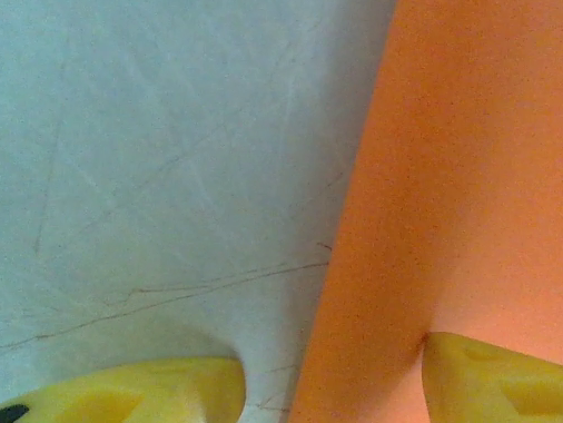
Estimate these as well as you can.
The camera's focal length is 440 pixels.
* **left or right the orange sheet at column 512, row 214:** right
